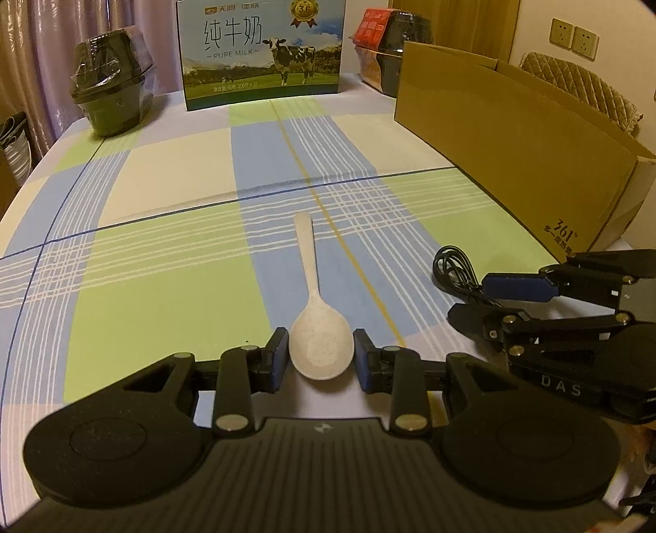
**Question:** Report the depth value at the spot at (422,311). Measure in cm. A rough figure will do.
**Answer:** 19 cm.

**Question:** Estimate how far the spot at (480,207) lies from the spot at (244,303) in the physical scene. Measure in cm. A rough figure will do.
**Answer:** 24 cm.

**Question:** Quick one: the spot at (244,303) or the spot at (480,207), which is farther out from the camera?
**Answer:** The spot at (480,207).

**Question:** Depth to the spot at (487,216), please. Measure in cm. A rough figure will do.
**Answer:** 27 cm.

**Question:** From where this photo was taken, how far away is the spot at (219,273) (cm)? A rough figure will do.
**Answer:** 21 cm.

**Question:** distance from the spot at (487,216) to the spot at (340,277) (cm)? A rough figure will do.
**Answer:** 17 cm.

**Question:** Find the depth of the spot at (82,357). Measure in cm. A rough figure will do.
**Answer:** 15 cm.

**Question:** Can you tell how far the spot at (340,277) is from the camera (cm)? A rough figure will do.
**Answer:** 21 cm.

